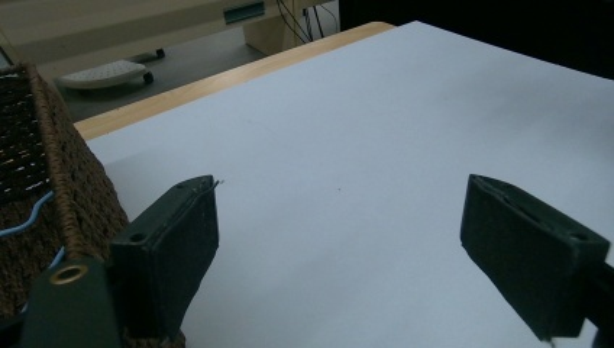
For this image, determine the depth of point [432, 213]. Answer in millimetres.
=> Approximately 284 millimetres
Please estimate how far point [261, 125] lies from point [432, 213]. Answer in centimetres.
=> Approximately 22.4 centimetres
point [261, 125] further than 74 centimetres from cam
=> No
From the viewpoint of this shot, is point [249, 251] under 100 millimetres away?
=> No
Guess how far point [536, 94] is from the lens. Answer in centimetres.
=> Approximately 41.9 centimetres
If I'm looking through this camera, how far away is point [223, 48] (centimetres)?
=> Approximately 201.6 centimetres
